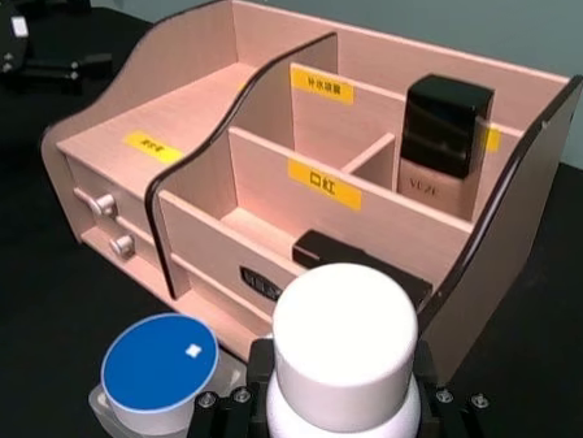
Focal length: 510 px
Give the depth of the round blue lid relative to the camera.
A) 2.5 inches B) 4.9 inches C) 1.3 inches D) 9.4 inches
D
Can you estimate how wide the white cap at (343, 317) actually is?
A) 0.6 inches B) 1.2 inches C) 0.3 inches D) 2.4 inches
B
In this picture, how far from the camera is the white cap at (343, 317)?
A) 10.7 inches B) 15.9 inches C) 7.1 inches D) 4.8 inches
D
